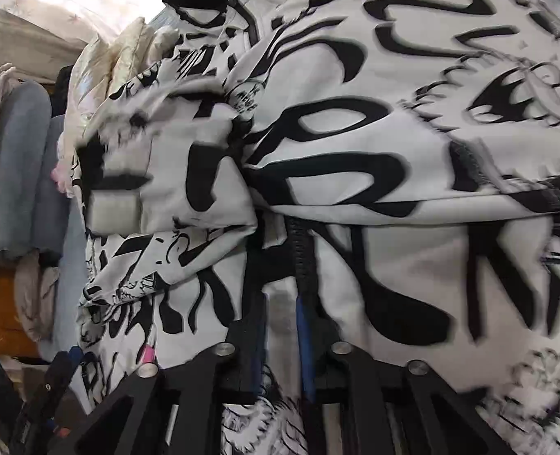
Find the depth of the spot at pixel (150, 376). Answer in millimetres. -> 63
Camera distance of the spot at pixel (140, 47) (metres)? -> 0.323
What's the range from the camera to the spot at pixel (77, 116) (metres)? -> 0.325
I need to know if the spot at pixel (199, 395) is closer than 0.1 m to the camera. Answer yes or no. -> yes
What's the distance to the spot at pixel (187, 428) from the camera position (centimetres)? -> 4.6
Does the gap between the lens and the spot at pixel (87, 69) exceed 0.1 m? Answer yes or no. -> yes
